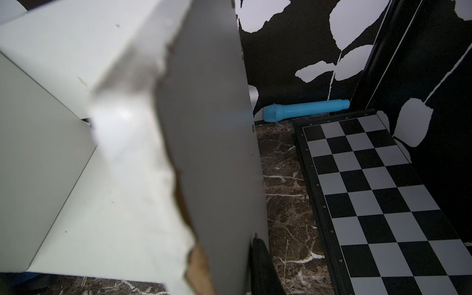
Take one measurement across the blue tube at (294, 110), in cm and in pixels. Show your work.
Physical size ≈ 23.8 cm
Edges: (262, 114), (349, 106)
Apparent size = √((349 − 262)² + (114 − 106)²) = 87 px
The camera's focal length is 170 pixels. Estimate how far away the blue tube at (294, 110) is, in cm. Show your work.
Distance = focal length × physical size / apparent size = 170 × 23.8 / 87 = 46.5 cm
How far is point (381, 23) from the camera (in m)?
0.32
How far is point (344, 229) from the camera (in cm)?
27.6
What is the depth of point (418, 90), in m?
0.30
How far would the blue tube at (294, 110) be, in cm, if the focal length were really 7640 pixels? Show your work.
Distance = focal length × physical size / apparent size = 7640 × 23.8 / 87 = 2090.0 cm
